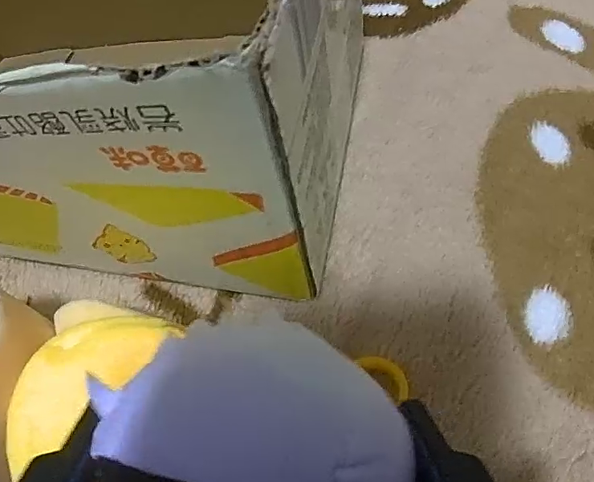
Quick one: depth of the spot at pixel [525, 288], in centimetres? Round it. Around 16 cm
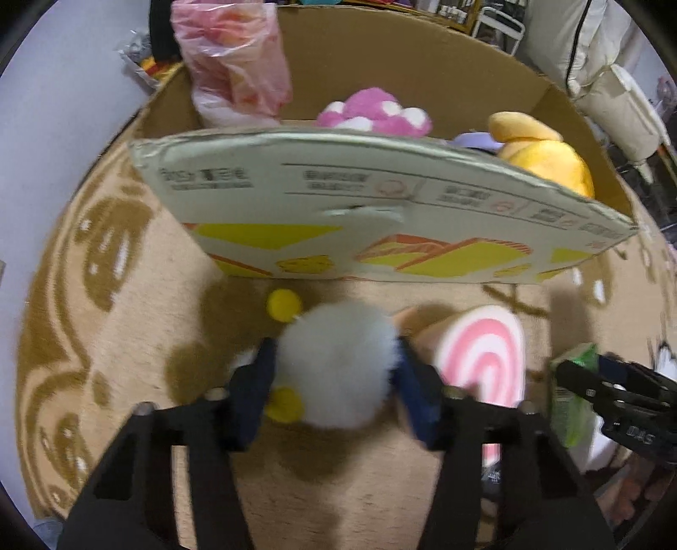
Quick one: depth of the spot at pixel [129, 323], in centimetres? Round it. Around 13 cm
